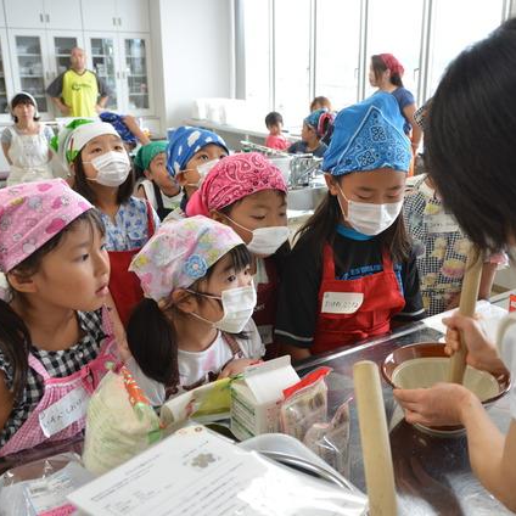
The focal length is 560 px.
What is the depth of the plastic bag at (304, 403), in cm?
82.7
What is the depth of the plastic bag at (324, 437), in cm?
80.4
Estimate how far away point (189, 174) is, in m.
2.119
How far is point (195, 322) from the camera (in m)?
1.162
